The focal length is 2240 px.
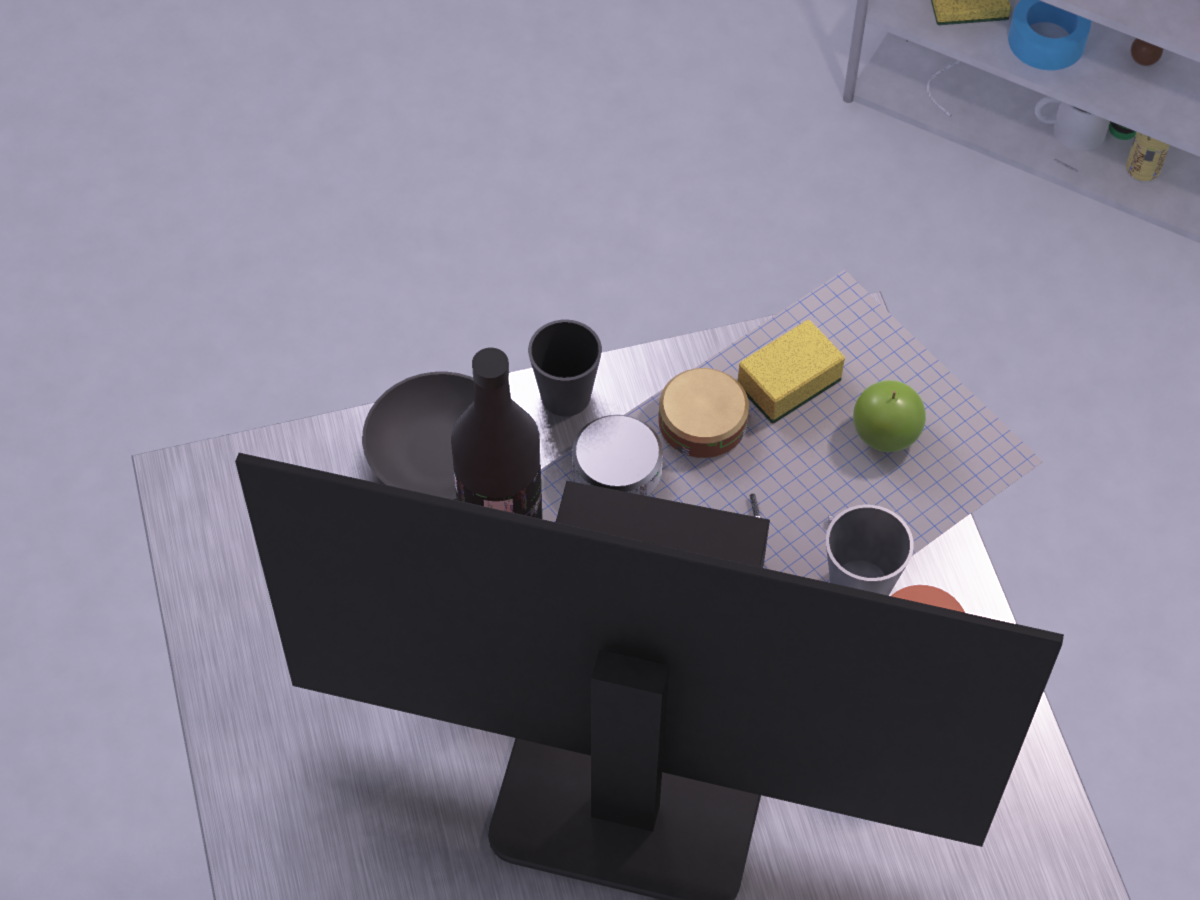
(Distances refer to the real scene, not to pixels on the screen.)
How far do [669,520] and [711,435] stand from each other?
0.132 meters

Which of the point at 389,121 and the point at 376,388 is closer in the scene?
the point at 376,388

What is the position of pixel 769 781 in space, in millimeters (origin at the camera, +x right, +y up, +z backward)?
(139, -272, -1836)

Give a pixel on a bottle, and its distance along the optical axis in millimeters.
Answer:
[497,444], 1879 millimeters

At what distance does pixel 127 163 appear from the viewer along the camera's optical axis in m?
3.465

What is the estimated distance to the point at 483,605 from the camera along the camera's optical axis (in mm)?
1697

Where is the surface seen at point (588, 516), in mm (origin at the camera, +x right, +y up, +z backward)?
(-10, -59, -2002)

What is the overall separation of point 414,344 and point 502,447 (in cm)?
142.7

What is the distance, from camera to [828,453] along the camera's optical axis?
6.988 ft

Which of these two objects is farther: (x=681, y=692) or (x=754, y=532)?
(x=754, y=532)

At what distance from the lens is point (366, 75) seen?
356.1cm

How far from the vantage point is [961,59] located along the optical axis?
3.343 metres

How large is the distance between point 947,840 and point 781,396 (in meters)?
0.449

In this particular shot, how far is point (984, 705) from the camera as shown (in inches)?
64.23

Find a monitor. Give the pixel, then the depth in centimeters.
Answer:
[642,678], 169.5 centimeters

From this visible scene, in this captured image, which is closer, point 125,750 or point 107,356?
point 125,750

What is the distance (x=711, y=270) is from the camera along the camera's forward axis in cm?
336.2

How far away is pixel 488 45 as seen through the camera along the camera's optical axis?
3596mm

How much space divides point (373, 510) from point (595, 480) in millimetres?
486
